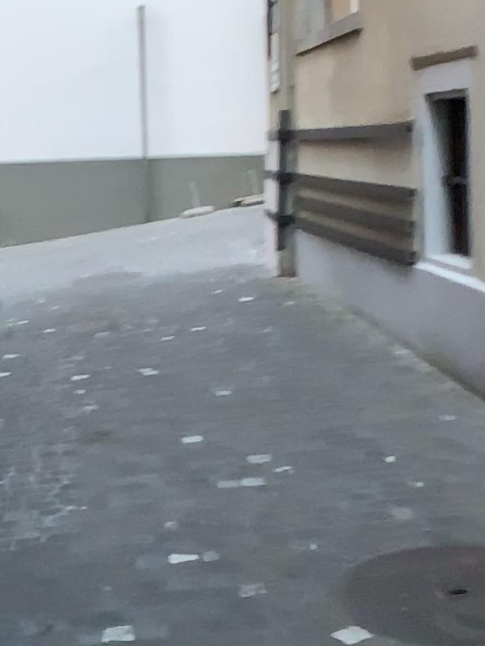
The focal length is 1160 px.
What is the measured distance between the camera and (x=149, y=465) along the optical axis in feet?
15.8

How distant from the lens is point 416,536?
3.90 m

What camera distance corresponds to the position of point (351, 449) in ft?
16.0

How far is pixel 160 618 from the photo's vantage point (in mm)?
3389

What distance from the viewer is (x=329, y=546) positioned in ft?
12.6

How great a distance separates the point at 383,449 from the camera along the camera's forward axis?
4863 millimetres
